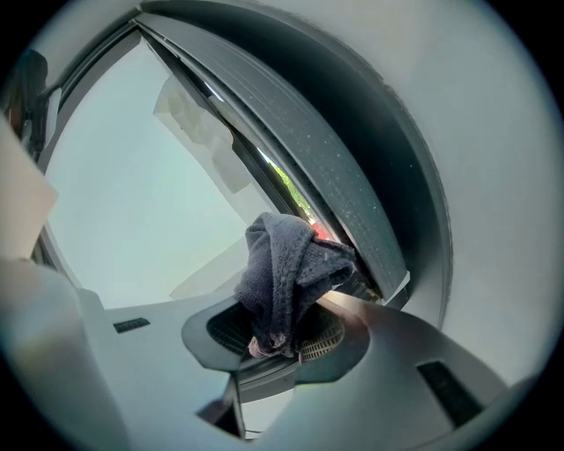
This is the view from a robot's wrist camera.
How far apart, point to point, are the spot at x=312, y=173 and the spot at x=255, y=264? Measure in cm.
About 6.6 centimetres

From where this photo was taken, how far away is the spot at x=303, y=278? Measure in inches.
About 2.6 inches

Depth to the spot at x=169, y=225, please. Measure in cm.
About 22.0 centimetres

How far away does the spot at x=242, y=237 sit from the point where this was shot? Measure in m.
About 0.259 metres

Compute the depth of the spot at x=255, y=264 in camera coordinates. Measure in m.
About 0.084 metres

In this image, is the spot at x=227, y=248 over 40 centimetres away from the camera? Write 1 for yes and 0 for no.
0

